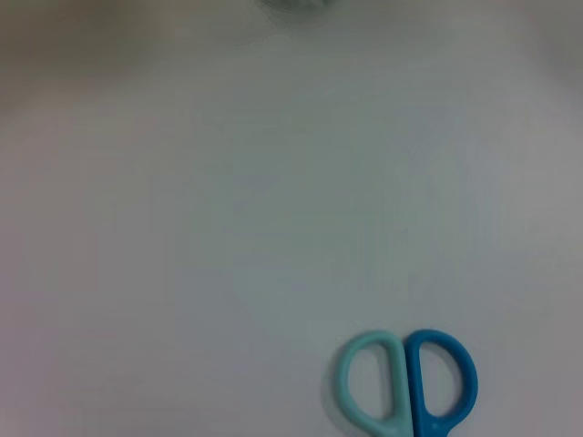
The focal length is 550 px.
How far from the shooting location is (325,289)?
0.211 meters

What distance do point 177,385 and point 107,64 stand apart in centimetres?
12.8

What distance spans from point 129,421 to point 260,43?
0.157 metres

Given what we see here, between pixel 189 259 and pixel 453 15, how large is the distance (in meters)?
0.166

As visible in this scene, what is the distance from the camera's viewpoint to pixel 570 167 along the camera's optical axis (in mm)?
244

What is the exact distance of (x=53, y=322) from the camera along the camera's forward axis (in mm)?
191

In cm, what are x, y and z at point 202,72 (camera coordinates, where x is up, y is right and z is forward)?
(6.1, -3.4, 23.0)

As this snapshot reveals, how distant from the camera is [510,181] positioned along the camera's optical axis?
23.7cm

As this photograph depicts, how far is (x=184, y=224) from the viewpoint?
20.9 cm

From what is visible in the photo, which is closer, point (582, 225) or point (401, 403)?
point (401, 403)

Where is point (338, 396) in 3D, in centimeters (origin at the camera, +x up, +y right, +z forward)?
(-6.3, 1.9, 19.9)

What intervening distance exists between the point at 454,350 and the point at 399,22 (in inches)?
5.74

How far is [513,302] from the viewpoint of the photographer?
0.726 ft

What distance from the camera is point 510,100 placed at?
0.249m

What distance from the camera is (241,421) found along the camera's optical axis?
19.2 centimetres

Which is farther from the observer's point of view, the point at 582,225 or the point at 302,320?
the point at 582,225

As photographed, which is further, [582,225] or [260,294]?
[582,225]

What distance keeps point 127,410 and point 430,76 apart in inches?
7.20

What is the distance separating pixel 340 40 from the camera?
0.245 m

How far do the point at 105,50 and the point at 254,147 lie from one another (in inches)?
2.83

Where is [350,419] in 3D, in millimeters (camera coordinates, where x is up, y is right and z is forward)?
(-70, 23, 196)
